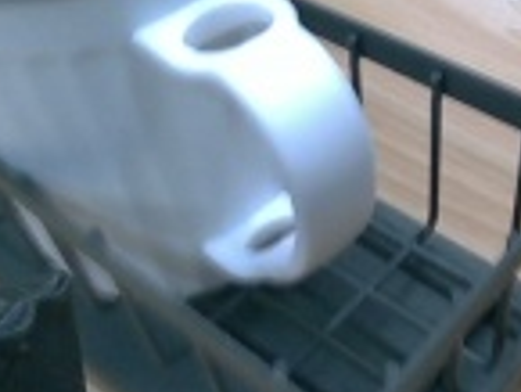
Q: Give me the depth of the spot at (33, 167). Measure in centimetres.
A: approximately 19.0 centimeters
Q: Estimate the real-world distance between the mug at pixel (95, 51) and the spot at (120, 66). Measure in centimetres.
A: approximately 0.5 centimeters
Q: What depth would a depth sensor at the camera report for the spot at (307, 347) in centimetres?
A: approximately 23.0 centimeters
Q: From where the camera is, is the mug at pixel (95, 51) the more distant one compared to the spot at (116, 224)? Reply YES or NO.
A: NO
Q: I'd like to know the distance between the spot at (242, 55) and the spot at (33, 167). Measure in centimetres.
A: approximately 6.3 centimeters
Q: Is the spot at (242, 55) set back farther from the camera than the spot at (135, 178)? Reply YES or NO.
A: NO
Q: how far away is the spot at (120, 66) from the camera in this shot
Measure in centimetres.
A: approximately 16.6 centimeters
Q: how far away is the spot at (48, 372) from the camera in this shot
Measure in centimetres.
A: approximately 8.2 centimeters
